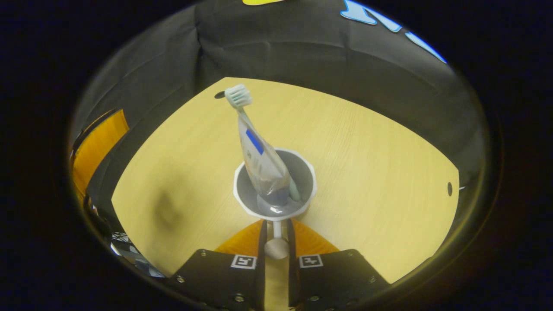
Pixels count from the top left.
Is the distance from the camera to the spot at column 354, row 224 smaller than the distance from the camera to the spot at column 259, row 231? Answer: No.
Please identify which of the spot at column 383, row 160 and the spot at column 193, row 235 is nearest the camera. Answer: The spot at column 193, row 235.
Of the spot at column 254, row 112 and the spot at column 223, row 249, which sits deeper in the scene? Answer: The spot at column 254, row 112.
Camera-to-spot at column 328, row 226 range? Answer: 18.9 centimetres.
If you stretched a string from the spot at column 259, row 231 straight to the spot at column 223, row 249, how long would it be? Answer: 4.2 centimetres.
